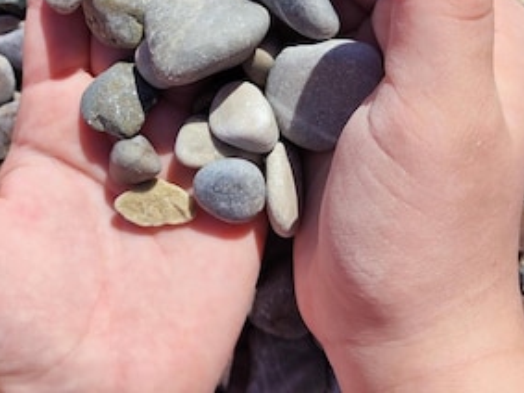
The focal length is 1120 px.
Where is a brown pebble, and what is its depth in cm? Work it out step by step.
Pixel: (156, 204)
Edges: (115, 204), (193, 206)
Size in pixels = sqrt((193 - 115)^2 + (206 - 204)^2) = 78 px
Physical size ≈ 1.9 cm
Depth = focal length * physical size / size in pixels = 1120 * 1.9 / 78 = 27.3 cm
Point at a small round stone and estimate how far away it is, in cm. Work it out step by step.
Pixel: (230, 190)
Edges: (193, 182), (265, 195)
Size in pixels = sqrt((265 - 193)^2 + (195 - 182)^2) = 73 px
Physical size ≈ 1.7 cm
Depth = focal length * physical size / size in pixels = 1120 * 1.7 / 73 = 26.1 cm
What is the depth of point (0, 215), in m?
0.278
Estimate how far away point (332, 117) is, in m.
0.265
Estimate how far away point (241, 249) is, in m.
0.282
